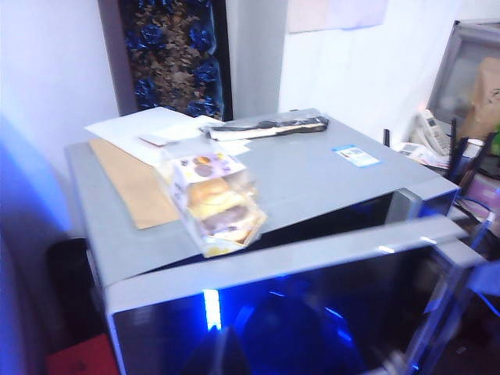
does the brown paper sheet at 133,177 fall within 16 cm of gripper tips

No

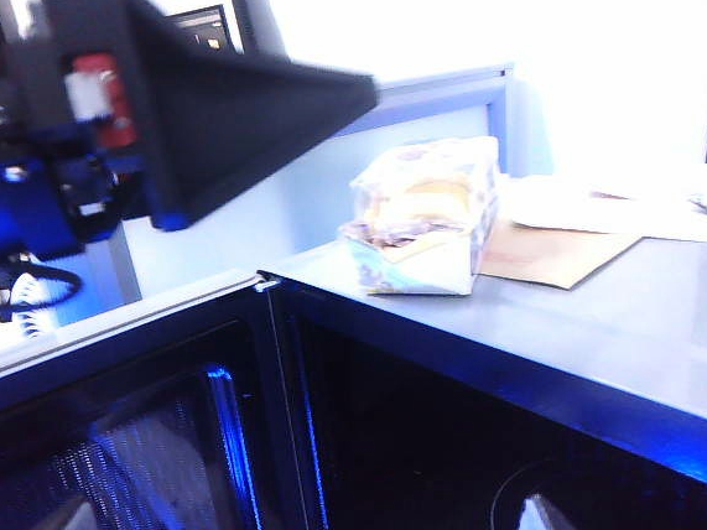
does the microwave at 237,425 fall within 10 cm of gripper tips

No

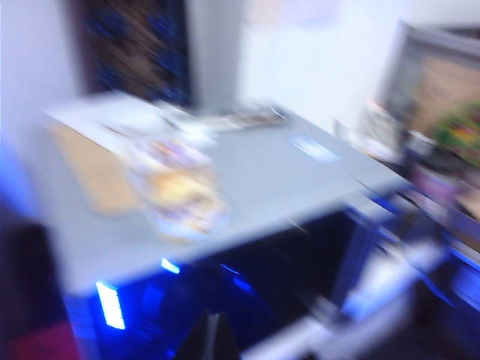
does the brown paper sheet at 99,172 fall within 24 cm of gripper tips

No

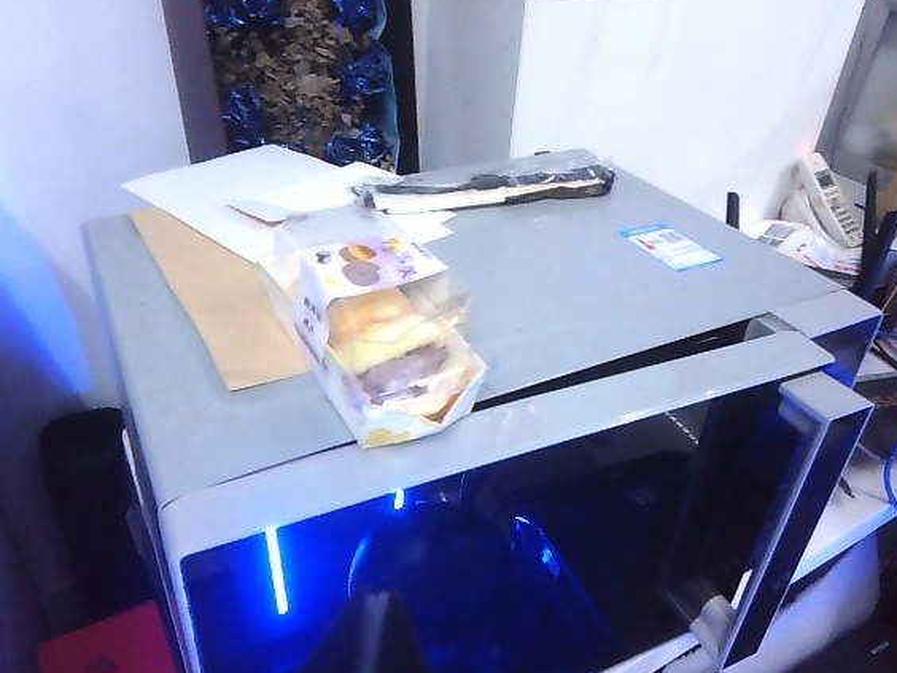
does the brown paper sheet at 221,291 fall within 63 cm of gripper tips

Yes

